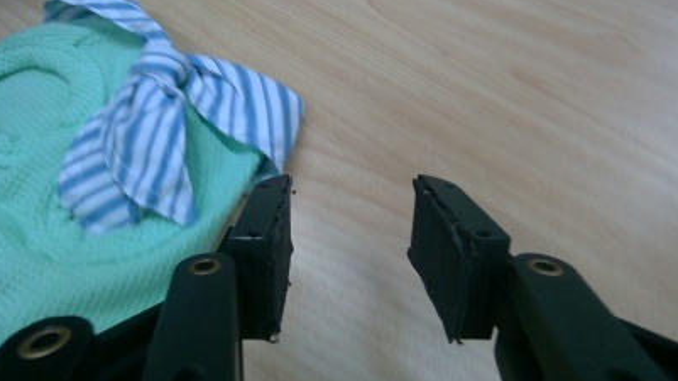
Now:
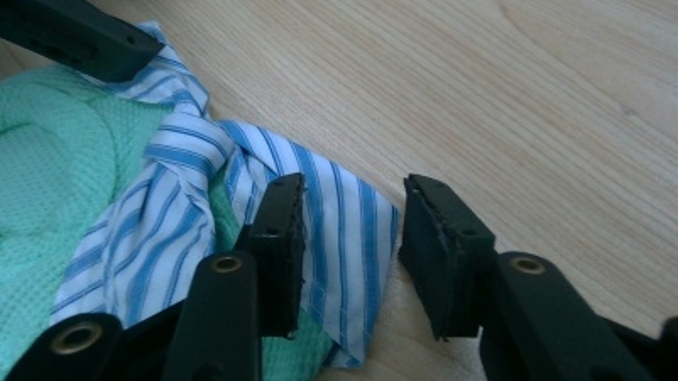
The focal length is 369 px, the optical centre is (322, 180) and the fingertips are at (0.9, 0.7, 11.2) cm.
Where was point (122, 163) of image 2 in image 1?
[110, 85]
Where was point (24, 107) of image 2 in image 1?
[26, 53]
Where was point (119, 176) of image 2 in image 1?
[108, 92]
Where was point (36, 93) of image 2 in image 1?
[35, 42]
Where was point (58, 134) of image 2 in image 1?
[56, 70]
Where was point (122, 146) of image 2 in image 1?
[108, 75]
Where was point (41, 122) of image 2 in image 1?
[41, 63]
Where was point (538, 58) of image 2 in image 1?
[391, 27]
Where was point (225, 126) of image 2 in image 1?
[188, 56]
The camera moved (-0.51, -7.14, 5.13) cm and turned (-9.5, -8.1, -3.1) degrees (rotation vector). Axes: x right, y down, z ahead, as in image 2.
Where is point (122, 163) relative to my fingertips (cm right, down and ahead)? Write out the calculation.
Match in image 1: (110, 85)
Lens distortion: small
With the camera's turn undone = (110, 85) rotated by (9.5, 8.1, 3.1) degrees = (171, 15)
Shift in y = 15 - 163 = -148 px
Pixels from centre = 15 - 180 = -165 px
Depth = (focal length * move down - pixels from centre * move ahead) / shift = (369 * (-7.14) - (-165) * 5.13) / (-148) = (-2634.66 - (-846.45)) / (-148) = -1788.21 / (-148) = 12.1 cm
Right of the camera = (x - centre x) * depth / focal length = (122 - 322) * 12.1 / 369 = -6.6 cm
Down from the camera = (y - centre y) * depth / focal length = (163 - 180) * 12.1 / 369 = -0.6 cm
Offset = (right, down, depth) - fingertips = (-6.6, -0.6, 12.1) - (0.9, 0.7, 11.2) = (-7.5, -1.3, 0.9) cm
Between the fingers? no
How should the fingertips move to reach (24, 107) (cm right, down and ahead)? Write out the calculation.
Match in image 1: (26, 53)
Lens distortion: small
With the camera's turn undone = (26, 53) rotated by (9.5, 8.1, 3.1) degrees = (94, -18)
Shift in y = -18 - 107 = -125 px
Pixels from centre = -18 - 180 = -198 px
Depth = (focal length * move down - pixels from centre * move ahead) / shift = (369 * (-7.14) - (-198) * 5.13) / (-125) = (-2634.66 - (-1015.74)) / (-125) = -1618.92 / (-125) = 13.0 cm
Right of the camera = (x - centre x) * depth / focal length = (24 - 322) * 13.0 / 369 = -10.5 cm
Down from the camera = (y - centre y) * depth / focal length = (107 - 180) * 13.0 / 369 = -2.6 cm
Offset = (right, down, depth) - fingertips = (-10.5, -2.6, 13.0) - (0.9, 0.7, 11.2) = (-11.4, -3.3, 1.8) cm
Between the fingers? no
